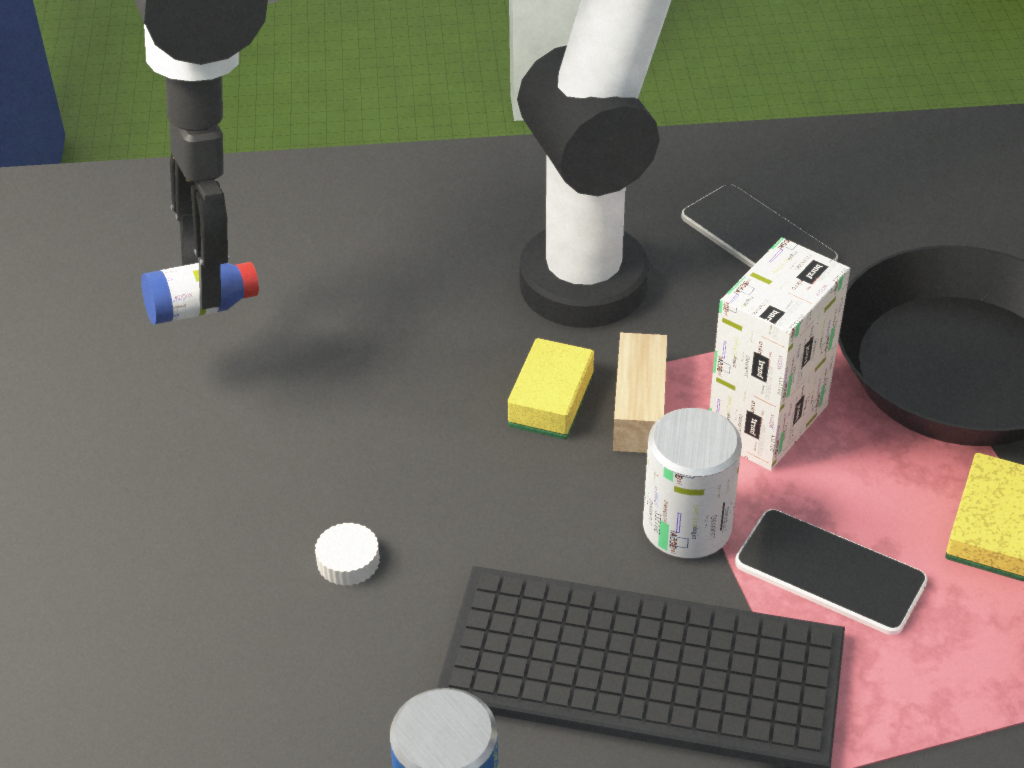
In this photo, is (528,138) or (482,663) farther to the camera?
(528,138)

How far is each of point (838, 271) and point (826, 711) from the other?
36.2cm

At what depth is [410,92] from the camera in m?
3.004

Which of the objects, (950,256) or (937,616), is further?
(950,256)

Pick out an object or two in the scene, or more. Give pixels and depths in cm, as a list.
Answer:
- phone (832, 571): 141.0 cm
- box (778, 348): 140.0 cm

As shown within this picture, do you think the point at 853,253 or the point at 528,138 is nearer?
the point at 853,253

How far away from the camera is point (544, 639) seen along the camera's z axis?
1356 millimetres

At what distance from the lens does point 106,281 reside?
168.5 centimetres

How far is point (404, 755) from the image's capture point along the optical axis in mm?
1177

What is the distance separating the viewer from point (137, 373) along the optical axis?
1595mm

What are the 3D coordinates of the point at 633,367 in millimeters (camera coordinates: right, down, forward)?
(107, -15, 1532)

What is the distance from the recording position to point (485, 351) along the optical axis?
5.283 feet

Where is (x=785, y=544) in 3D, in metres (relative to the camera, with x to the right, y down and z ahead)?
(0.225, 0.132, 1.431)

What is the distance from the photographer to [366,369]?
1595 millimetres

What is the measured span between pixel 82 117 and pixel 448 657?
1.877 m

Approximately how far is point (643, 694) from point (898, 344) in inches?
18.47

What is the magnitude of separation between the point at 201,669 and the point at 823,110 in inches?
74.74

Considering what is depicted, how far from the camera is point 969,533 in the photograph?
1.410 metres
